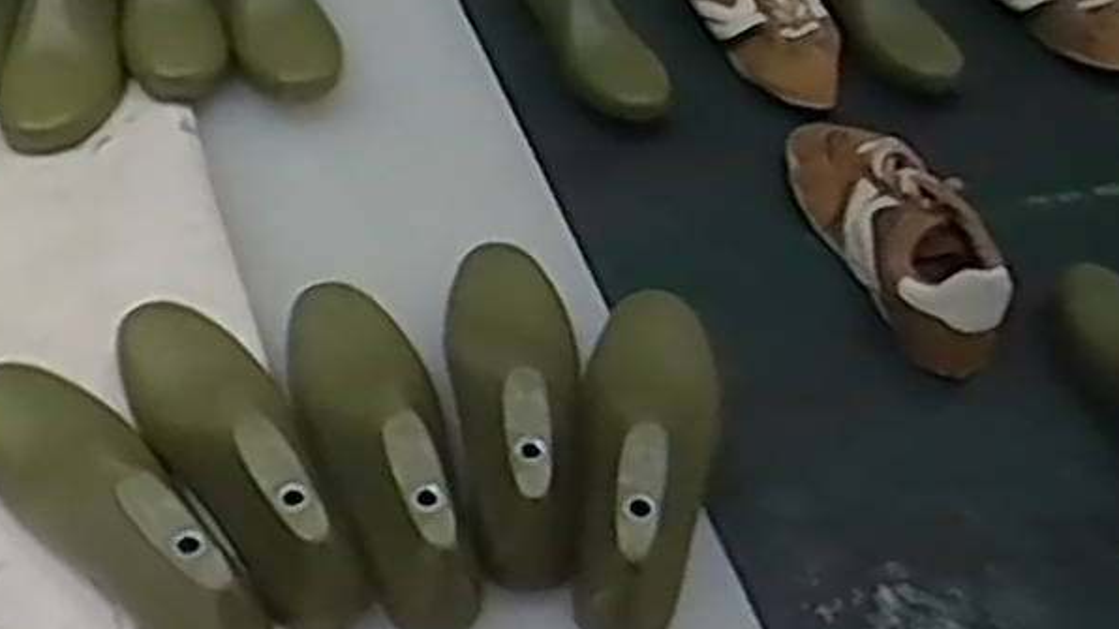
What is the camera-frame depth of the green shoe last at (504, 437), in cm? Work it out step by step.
Edges: (493, 243), (547, 589)
Physical span parallel to the image plane ~ 20.8 cm
Span in pixels = sqrt((547 - 493)**2 + (589 - 243)**2) = 350 px
Focal length ~ 1420 px
Depth = focal length * physical span / span in pixels = 1420 * 20.8 / 350 = 84.4 cm
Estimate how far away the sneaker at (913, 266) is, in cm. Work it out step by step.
Edges: (805, 124), (988, 363)
Physical span parallel to the image plane ~ 22.1 cm
Span in pixels = sqrt((988 - 805)**2 + (363 - 124)**2) = 301 px
Depth = focal length * physical span / span in pixels = 1420 * 22.1 / 301 = 104.3 cm
